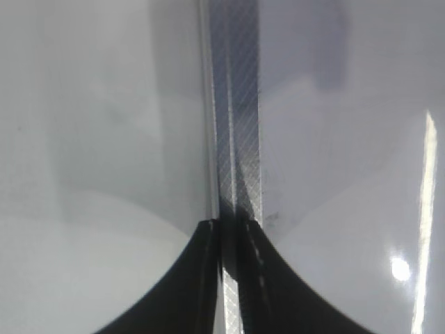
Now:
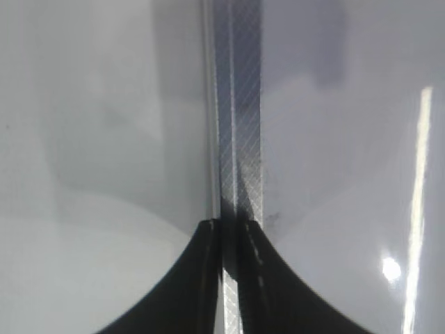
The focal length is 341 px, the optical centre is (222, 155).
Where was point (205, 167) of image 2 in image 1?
[206, 167]
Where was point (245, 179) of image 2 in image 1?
[244, 179]
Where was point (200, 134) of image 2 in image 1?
[200, 135]
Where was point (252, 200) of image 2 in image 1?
[251, 200]
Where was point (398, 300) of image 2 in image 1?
[407, 298]
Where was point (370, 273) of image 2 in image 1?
[374, 273]
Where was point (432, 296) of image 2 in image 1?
[438, 296]
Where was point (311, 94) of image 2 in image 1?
[312, 93]
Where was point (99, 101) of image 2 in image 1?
[99, 103]
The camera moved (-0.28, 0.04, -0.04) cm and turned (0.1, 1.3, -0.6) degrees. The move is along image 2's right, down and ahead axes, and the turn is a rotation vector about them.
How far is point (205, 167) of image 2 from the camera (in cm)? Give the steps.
In image 1: (206, 167)
Lens distortion: small
With the camera's turn undone = (206, 167) rotated by (-0.1, -1.3, 0.6) degrees = (198, 167)
Parallax in x = 198 - 205 = -7 px, too small to triangulate
Depth by eye ~ 13.4 cm
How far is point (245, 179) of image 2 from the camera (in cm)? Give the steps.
In image 1: (244, 179)
Lens distortion: small
With the camera's turn undone = (244, 179) rotated by (-0.1, -1.3, 0.6) degrees = (236, 180)
Parallax in x = 236 - 245 = -9 px, too small to triangulate
Depth by eye ~ 13.2 cm
